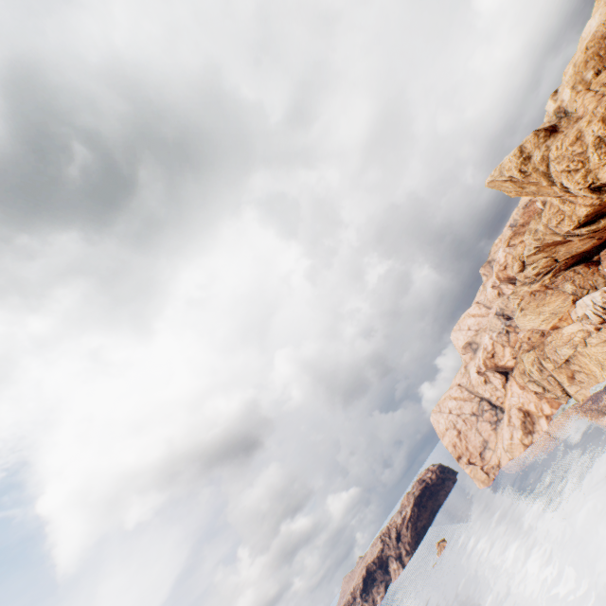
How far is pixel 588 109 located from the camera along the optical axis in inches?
1946

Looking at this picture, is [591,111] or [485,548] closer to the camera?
[591,111]

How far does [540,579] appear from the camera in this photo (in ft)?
172

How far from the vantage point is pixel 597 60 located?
50312 millimetres

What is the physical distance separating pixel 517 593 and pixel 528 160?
8043 cm

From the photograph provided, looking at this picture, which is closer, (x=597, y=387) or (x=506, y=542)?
(x=506, y=542)

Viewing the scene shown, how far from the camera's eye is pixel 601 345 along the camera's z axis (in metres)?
78.2

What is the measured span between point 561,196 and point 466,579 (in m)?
95.1

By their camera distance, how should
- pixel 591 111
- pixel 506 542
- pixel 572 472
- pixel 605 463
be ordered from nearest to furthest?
1. pixel 591 111
2. pixel 605 463
3. pixel 572 472
4. pixel 506 542

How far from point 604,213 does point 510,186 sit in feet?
65.0

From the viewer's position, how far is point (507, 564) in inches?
2544

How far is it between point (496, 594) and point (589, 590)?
90.8ft

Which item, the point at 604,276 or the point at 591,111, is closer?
the point at 591,111

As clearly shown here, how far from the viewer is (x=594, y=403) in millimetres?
74375

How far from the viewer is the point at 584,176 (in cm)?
4853

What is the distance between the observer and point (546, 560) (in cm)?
5416

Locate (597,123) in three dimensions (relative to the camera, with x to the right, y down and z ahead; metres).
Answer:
(42.95, -26.13, 44.12)

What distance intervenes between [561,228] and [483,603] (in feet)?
272

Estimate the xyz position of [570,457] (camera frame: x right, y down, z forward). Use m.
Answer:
(60.64, 35.10, 68.69)

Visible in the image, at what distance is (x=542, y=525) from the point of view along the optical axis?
62.1m

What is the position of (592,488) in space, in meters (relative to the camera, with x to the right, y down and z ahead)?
(52.66, 33.70, 55.16)

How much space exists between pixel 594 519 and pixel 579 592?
39.4ft

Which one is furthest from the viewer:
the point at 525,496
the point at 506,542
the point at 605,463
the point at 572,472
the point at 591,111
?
the point at 525,496
